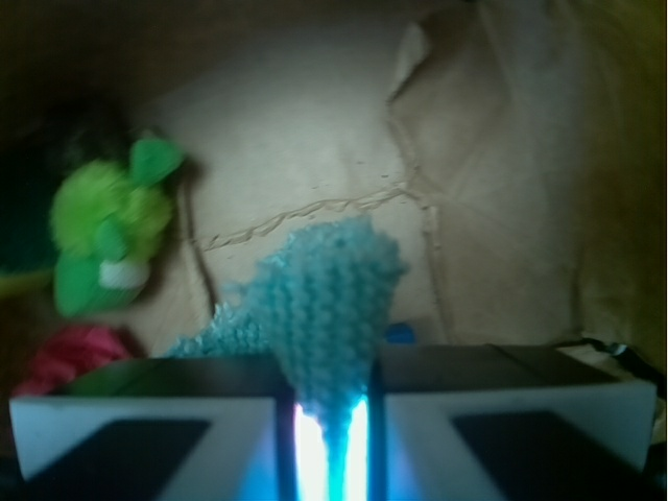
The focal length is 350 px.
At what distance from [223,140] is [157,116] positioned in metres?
0.035

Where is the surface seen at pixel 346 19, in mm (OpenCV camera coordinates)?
(13, -105, 148)

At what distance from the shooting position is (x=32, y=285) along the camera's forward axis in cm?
13.5

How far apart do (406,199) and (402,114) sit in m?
0.037

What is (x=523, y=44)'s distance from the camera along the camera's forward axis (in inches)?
5.26

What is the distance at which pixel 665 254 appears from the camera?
113 millimetres

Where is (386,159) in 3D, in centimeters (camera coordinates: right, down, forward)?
(3.1, -4.3, 15.3)

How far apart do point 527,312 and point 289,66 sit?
153mm

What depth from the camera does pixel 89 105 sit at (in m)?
0.139

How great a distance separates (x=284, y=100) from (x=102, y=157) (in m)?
0.082

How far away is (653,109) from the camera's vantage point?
99mm

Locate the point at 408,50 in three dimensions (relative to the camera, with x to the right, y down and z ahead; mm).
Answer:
(35, -79, 129)

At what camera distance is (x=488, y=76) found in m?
0.145

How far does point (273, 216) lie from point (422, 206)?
0.066 metres

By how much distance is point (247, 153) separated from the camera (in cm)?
15.9

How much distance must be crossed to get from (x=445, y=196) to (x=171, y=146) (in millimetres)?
117

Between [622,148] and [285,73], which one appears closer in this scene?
[622,148]

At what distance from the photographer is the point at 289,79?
0.157 metres

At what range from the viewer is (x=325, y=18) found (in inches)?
5.82
